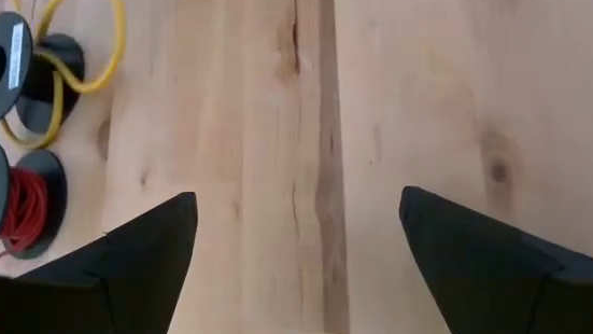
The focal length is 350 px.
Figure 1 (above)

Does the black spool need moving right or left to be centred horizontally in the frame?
right
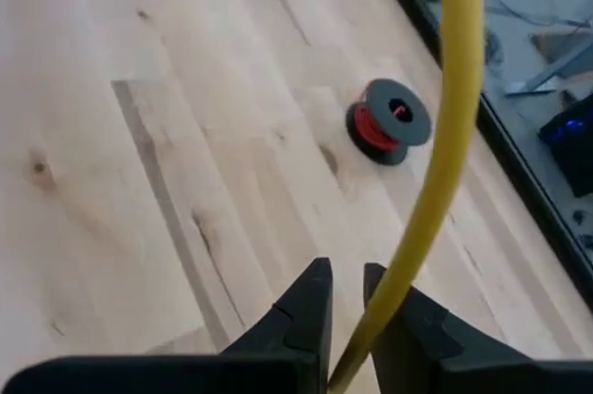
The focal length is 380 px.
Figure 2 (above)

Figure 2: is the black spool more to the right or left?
right
